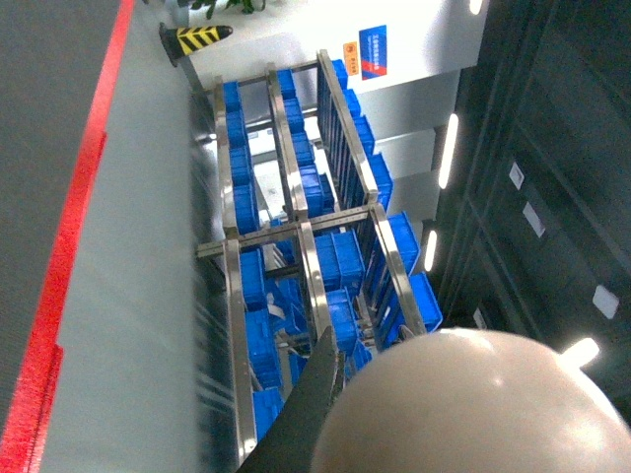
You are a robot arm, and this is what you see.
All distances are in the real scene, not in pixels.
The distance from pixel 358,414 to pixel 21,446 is 13.2 in.
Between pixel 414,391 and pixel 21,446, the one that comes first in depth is pixel 414,391.
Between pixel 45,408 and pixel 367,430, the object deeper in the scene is pixel 45,408.
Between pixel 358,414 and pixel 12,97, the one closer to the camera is pixel 358,414.
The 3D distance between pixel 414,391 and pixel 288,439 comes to 1.0 in.
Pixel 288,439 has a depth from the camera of 3.0 in.
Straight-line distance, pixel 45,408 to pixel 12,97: 10.0 in.
